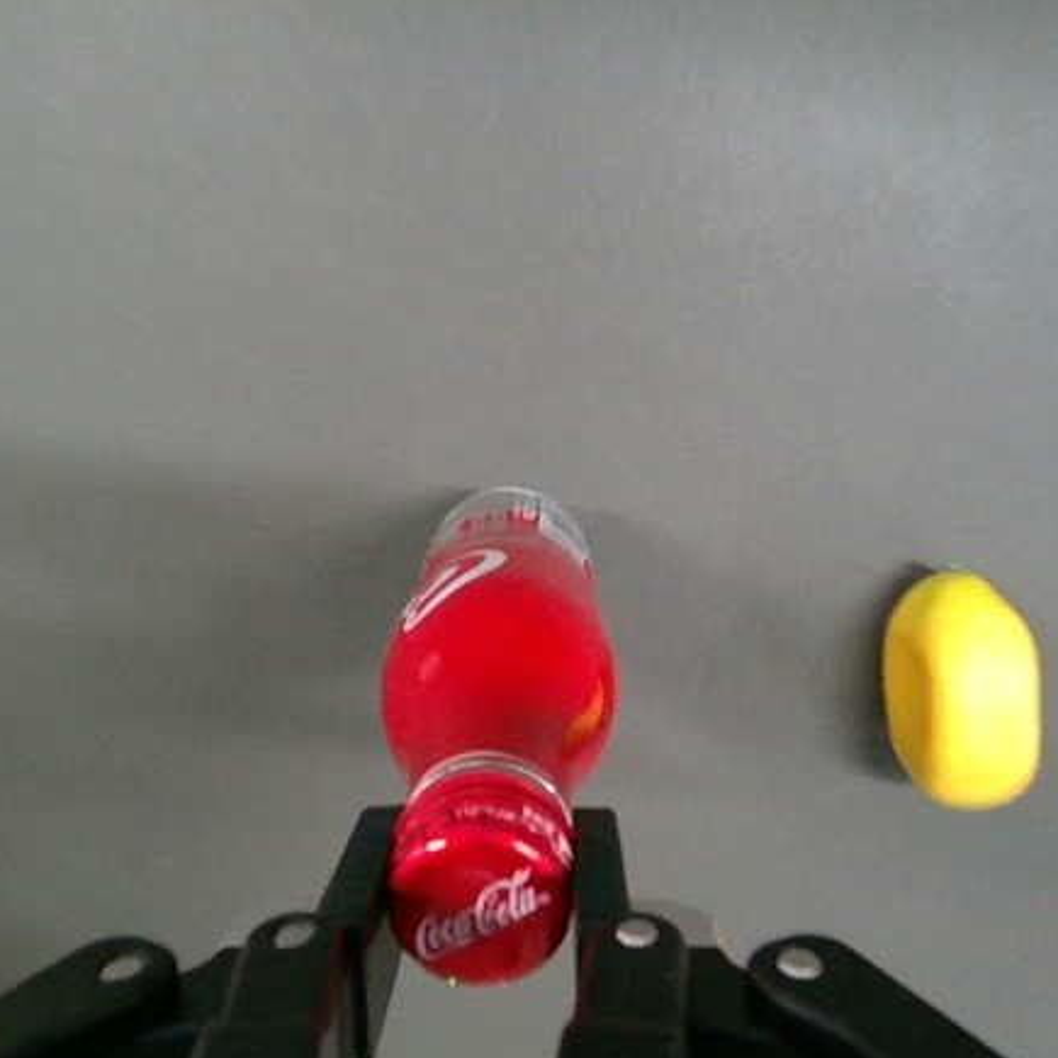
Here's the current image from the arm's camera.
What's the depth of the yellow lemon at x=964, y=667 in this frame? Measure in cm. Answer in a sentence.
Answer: The distance from the camera to the yellow lemon at x=964, y=667 is 31.2 cm.
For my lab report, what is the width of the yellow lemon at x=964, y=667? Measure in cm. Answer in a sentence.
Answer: In reality, the yellow lemon at x=964, y=667 is 5.3 cm wide.
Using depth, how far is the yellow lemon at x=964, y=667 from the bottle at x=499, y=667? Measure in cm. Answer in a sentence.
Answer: distance from the yellow lemon at x=964, y=667 to the bottle at x=499, y=667 is roughly 20.4 cm
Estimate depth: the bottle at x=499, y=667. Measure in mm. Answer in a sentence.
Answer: The camera is separated from the bottle at x=499, y=667 by 175 mm.
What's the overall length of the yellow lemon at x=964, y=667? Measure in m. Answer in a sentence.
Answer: At full length, the yellow lemon at x=964, y=667 measures close to 0.083 m.
